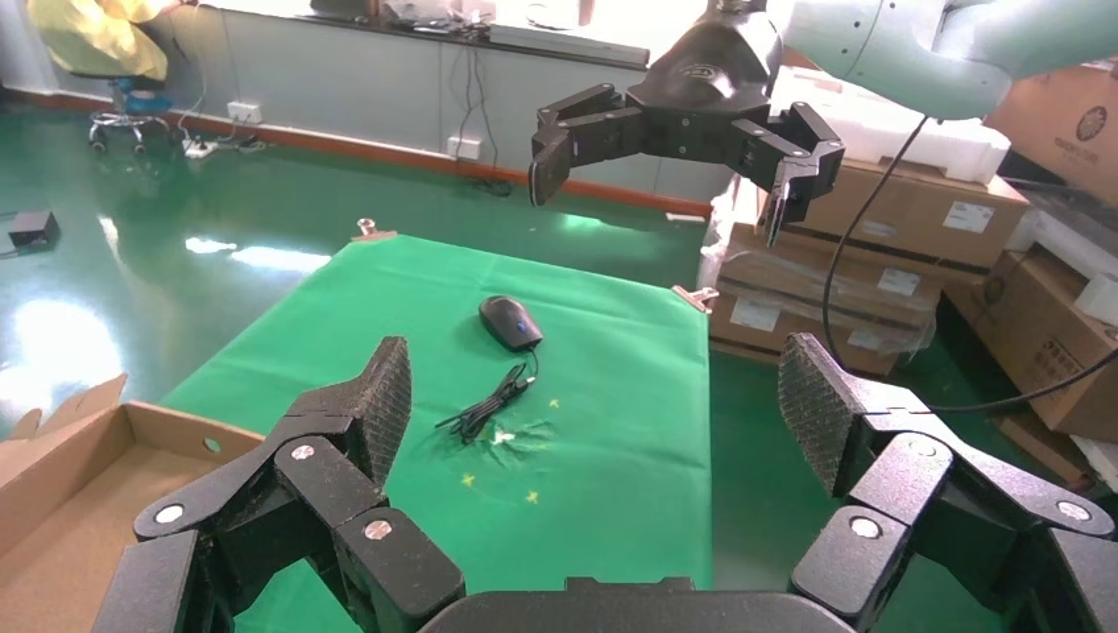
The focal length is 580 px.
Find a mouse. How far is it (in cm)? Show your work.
Position in the image: (509, 322)
Edge pixels: (493, 337), (527, 308)
Apparent span = sqrt((527 - 493)^2 + (337 - 308)^2) = 45 px
Actual span: about 6.2 cm
Depth = focal length * actual span / apparent span = 580 * 6.2 / 45 = 79.9 cm
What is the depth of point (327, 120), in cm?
330.4
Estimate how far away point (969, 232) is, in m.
1.537
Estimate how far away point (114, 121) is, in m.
3.213
